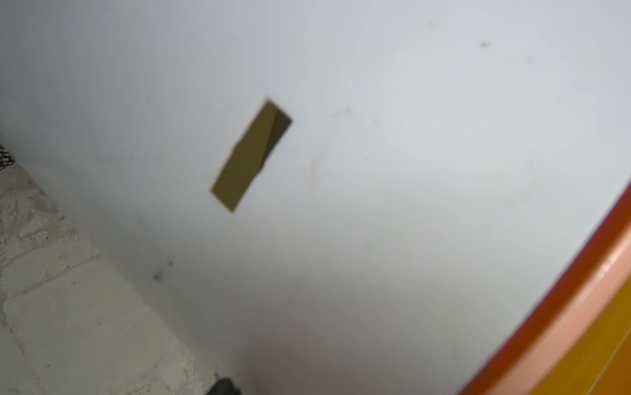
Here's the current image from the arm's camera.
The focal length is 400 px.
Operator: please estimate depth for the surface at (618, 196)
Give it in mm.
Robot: Maybe 56 millimeters.
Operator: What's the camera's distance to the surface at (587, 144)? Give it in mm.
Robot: It's about 58 millimeters away.
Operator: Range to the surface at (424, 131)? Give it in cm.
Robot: Roughly 6.6 centimeters.
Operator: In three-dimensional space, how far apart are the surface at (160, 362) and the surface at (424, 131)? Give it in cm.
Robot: My estimate is 29.9 centimeters.
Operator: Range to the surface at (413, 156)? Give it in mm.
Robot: About 67 millimeters from the camera.
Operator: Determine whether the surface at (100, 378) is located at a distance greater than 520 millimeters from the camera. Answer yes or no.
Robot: no
